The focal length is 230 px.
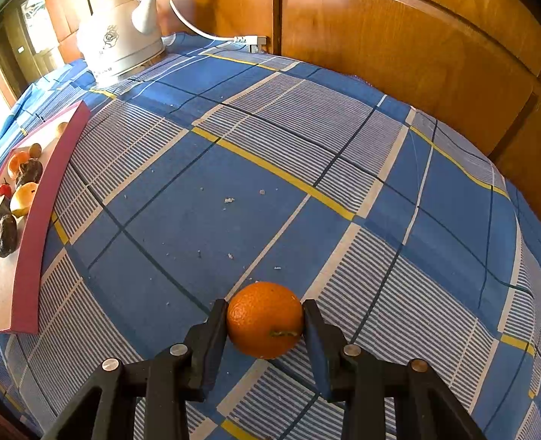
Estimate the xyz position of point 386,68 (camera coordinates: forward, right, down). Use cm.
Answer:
(24.8, 16.2, -21.9)

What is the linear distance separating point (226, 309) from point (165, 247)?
67 mm

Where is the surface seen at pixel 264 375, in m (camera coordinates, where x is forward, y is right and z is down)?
(0.106, -0.003, 0.084)

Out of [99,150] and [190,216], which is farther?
[99,150]

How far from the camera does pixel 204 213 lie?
15.8 cm

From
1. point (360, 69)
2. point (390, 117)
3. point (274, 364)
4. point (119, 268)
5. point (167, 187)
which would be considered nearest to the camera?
point (274, 364)

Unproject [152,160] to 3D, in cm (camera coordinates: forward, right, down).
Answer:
(18.4, -10.4, -5.5)

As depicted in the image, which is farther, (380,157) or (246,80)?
(246,80)

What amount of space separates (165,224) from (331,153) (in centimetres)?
14.2

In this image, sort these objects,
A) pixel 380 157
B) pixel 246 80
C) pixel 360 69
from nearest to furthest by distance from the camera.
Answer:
pixel 380 157 < pixel 246 80 < pixel 360 69

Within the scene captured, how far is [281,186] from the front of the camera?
170 mm

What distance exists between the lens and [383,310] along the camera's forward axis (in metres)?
0.126

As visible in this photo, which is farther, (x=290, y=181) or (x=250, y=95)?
(x=250, y=95)

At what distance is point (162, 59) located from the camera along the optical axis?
0.322 metres

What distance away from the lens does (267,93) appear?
0.772 feet

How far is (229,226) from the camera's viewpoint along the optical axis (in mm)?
153

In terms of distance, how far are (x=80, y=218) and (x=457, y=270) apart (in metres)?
0.316

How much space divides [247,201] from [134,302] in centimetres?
10.3

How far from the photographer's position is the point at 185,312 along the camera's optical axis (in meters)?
0.123

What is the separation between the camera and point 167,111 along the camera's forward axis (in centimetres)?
21.8

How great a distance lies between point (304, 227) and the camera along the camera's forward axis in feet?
0.503

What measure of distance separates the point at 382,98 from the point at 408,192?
14.6 cm

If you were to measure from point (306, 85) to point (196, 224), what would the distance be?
0.703 ft
